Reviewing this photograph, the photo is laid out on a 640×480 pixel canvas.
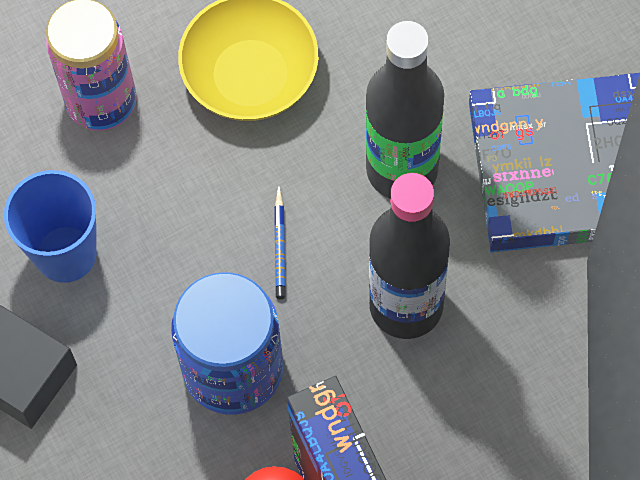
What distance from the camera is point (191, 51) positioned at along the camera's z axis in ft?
5.58

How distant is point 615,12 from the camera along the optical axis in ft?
5.68

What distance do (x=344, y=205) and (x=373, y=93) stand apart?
15.7cm

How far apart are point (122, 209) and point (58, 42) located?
162 mm

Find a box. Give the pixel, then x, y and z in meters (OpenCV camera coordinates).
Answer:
[30, 368], at (-0.225, 0.100, 1.579)

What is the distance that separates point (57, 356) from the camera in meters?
1.58

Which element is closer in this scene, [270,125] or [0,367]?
[0,367]

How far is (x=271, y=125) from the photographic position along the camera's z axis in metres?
1.70

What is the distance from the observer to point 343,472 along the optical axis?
4.632 feet

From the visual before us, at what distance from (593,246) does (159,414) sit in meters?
0.37

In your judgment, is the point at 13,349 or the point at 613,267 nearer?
the point at 613,267

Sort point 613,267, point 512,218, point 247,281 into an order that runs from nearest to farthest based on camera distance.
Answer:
point 613,267 < point 247,281 < point 512,218

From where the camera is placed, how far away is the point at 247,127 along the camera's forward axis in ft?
5.57

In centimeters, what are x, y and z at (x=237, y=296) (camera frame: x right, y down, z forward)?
(-6.2, 4.2, 151.6)

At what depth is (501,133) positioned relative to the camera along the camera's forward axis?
166.1cm

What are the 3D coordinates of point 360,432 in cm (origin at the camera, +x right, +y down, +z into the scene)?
(2.8, 13.5, 142.2)

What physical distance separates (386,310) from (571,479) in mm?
196

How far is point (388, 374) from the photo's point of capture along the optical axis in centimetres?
161.7

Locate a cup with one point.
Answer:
(54, 224)
